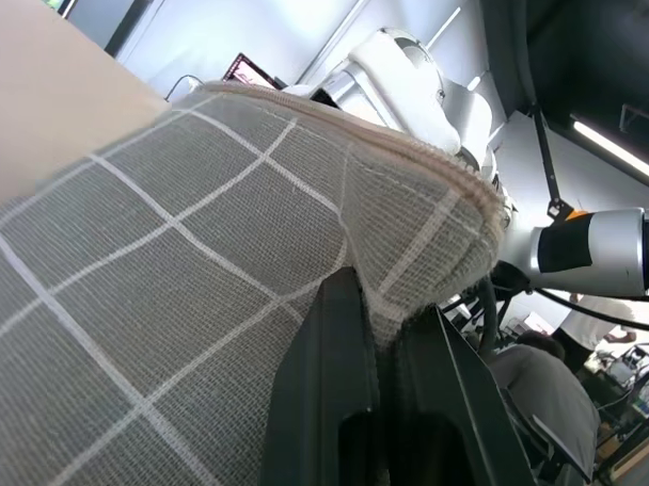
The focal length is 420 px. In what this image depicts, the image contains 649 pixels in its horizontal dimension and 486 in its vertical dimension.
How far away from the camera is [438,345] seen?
65 millimetres

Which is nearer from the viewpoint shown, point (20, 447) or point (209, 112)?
point (20, 447)

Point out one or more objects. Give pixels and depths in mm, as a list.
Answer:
- grey plaid pouch (175, 311): 102 mm

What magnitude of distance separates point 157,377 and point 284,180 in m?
0.065

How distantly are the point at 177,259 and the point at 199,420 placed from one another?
0.047 meters

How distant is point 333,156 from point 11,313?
9.3 cm

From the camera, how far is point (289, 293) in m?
0.104

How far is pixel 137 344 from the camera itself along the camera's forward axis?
0.097 metres

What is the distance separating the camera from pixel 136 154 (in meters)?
0.149

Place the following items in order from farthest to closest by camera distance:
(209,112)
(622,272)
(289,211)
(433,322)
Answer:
(622,272) → (209,112) → (289,211) → (433,322)

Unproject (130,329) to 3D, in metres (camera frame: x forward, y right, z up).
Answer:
(0.100, -0.046, -0.021)

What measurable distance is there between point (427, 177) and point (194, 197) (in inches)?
3.18

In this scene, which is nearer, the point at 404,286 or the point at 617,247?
the point at 404,286

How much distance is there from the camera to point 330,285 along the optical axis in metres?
0.073

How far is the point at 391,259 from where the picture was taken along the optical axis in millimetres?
71

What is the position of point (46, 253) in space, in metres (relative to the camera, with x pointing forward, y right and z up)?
(0.120, -0.079, -0.003)

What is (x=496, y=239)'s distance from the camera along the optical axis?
0.233ft

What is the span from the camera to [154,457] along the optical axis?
8.0 cm
